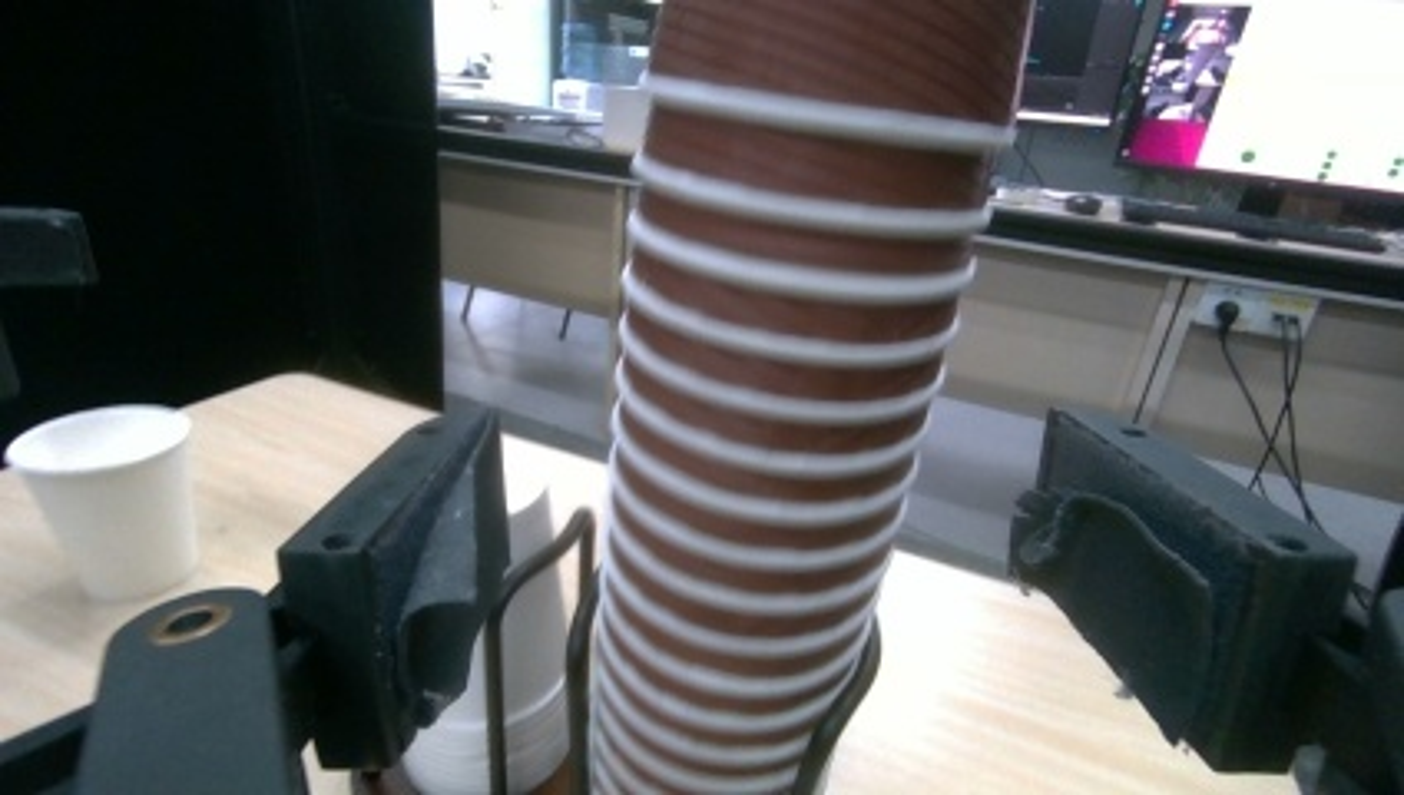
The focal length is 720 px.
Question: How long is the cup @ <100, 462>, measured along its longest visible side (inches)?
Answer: 4.1in.

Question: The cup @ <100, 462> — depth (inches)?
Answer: 15.1in.

